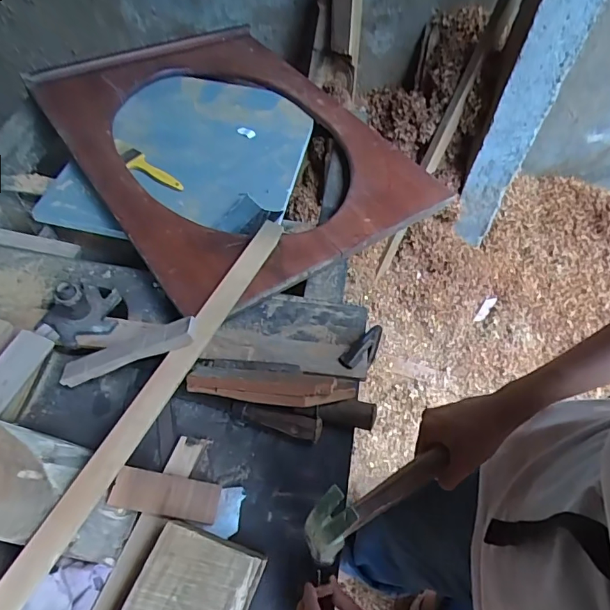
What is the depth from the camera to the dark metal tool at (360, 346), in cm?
64.3
